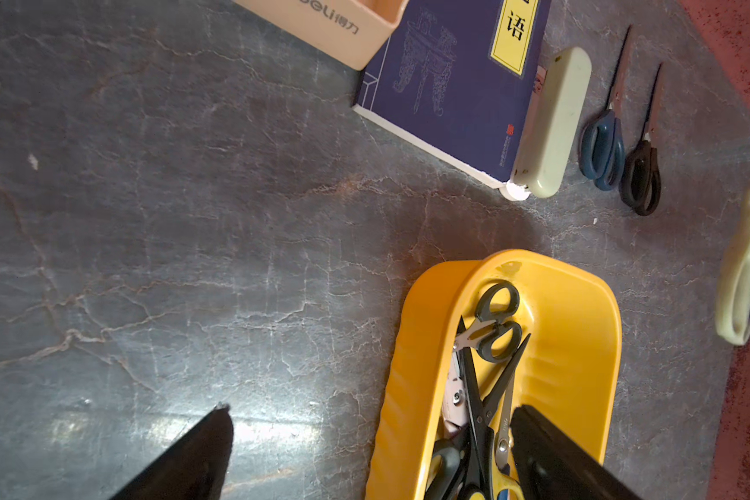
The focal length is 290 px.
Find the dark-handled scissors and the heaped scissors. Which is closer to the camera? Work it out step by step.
Dark-handled scissors: at (491, 326), depth: about 23.5 cm
Heaped scissors: at (603, 146), depth: about 28.7 cm
Compare the depths: 23.5 < 28.7
Answer: dark-handled scissors
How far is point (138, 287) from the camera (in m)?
0.14
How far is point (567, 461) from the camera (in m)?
0.07
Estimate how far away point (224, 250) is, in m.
0.16
